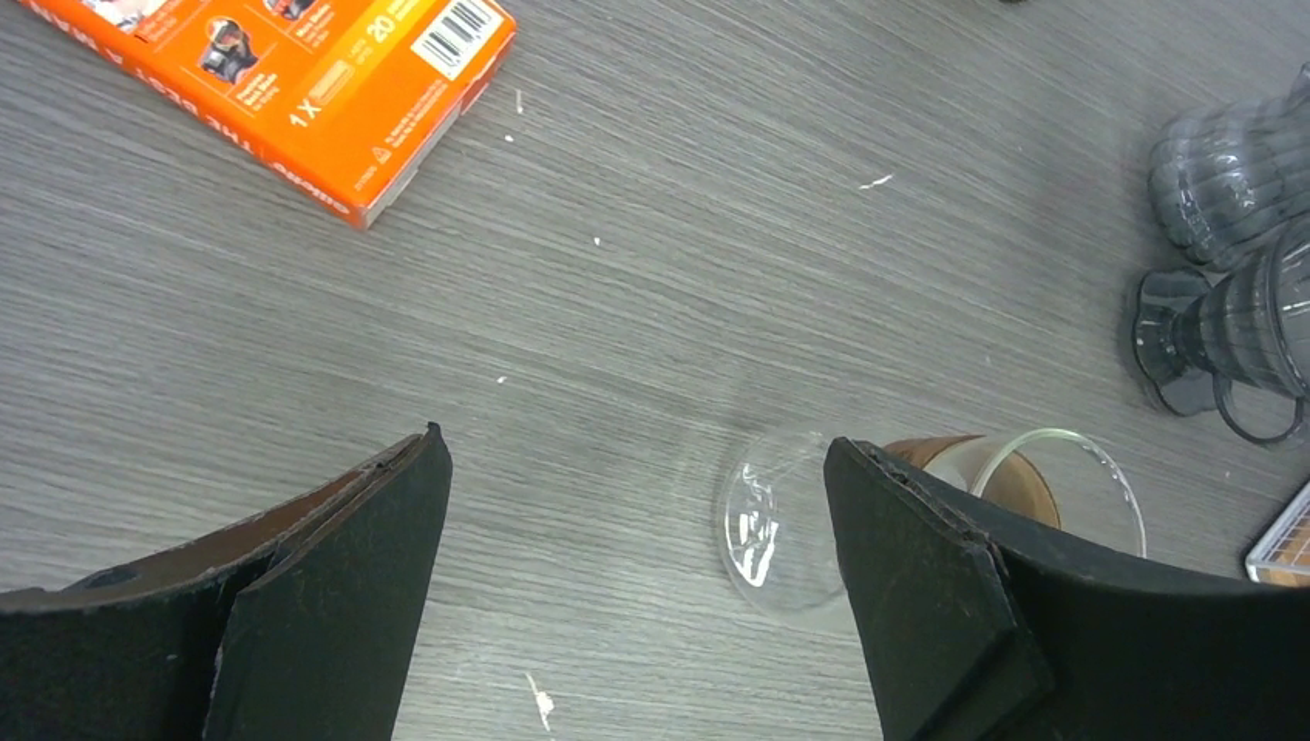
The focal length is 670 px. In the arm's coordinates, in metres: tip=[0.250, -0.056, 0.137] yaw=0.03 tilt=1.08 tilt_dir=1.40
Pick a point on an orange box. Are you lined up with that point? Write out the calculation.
Orange box: pixel (329, 84)
Going straight down, the gripper lands at: (528, 468)
Gap right in the picture ~ -0.080 m
Gap up in the picture ~ 0.132 m
Picture right, in the arm's axes = (cos(yaw), sin(yaw)) = (cos(0.03), sin(0.03)) = (1.000, 0.030)
Picture up, in the arm's axes = (-sin(yaw), cos(yaw)) = (-0.030, 1.000)
Move = gap right * picture right + gap up * picture up = -0.080 * (1.000, 0.030) + 0.132 * (-0.030, 1.000) = (-0.084, 0.130) m
Target = tip + move = (0.250, -0.056) + (-0.084, 0.130) = (0.166, 0.074) m
Length of the move = sqrt((-0.084)**2 + 0.130**2) = 0.155 m
Lined up (within 0.02 m)? 0.155 >= 0.02, so no
